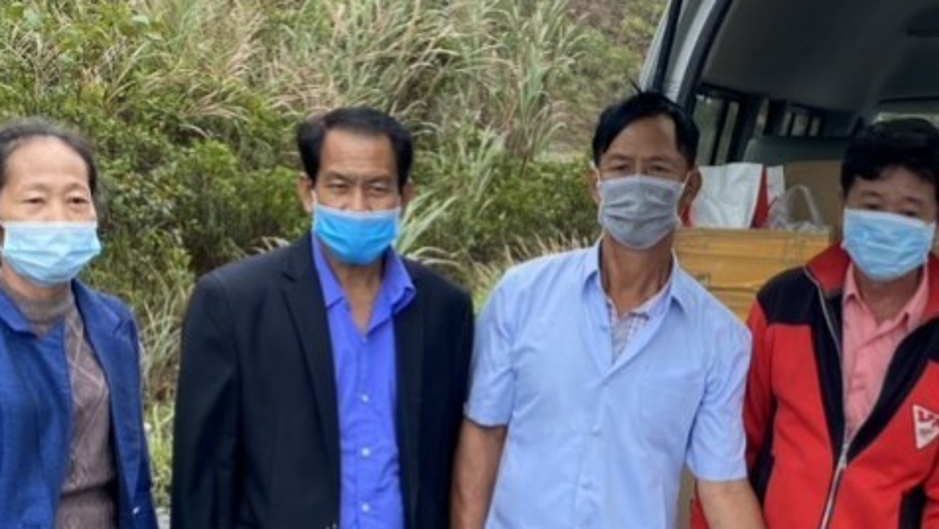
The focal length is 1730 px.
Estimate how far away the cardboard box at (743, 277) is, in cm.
374.6
